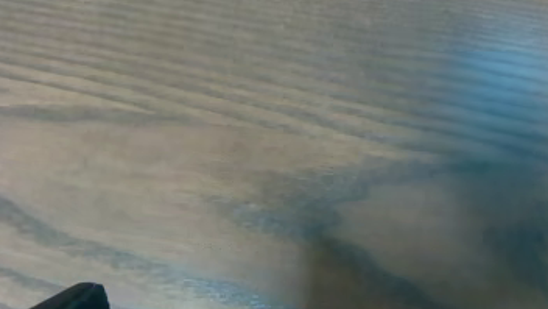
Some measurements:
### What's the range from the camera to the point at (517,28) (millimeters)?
234 millimeters

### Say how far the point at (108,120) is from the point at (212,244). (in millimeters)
82 millimeters

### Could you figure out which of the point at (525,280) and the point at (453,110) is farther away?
the point at (453,110)

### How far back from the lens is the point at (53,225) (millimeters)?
237 millimeters

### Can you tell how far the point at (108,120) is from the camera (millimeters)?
252 millimeters

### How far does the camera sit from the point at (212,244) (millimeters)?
221 millimeters

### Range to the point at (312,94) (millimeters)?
239 millimeters

